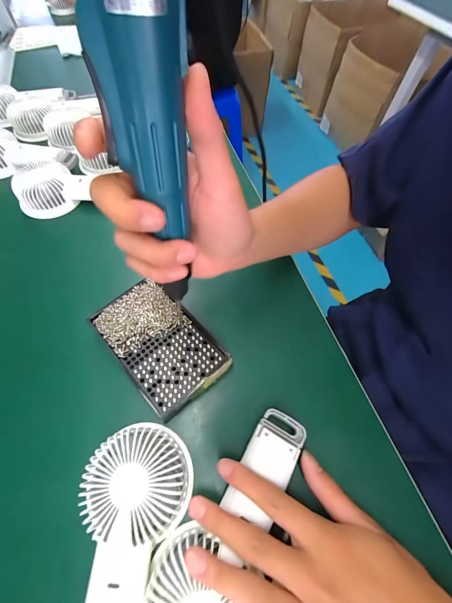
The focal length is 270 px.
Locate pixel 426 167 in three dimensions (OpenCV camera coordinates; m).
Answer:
(0.182, -0.123, 0.257)

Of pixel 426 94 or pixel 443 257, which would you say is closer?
pixel 426 94

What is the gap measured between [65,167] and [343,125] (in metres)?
1.522

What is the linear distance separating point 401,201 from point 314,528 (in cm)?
30.4

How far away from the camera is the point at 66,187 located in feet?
1.230

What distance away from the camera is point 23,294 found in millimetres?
332

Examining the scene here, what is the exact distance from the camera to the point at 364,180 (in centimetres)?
30.4

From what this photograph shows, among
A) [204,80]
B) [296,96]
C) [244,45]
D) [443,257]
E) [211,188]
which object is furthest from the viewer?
[296,96]

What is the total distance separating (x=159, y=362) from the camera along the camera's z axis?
0.278m

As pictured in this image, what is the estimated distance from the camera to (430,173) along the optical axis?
0.846 feet

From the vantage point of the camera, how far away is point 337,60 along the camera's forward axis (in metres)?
1.557

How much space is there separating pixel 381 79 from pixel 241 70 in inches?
26.97

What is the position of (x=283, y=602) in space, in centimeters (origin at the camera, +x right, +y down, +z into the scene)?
(3.4, 18.4, 17.2)

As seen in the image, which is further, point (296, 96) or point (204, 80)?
point (296, 96)

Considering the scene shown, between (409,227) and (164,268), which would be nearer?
(164,268)

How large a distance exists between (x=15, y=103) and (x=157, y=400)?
0.567 metres

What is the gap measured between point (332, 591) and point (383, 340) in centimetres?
26.0

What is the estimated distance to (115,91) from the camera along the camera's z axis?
122 millimetres

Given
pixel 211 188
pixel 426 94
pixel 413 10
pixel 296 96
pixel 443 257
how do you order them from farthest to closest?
1. pixel 296 96
2. pixel 413 10
3. pixel 443 257
4. pixel 426 94
5. pixel 211 188

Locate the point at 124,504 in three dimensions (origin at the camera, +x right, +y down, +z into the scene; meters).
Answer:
(-0.076, 0.150, 0.199)

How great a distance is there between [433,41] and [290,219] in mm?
1126

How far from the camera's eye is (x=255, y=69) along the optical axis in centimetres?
128.9

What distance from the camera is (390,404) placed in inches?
13.30
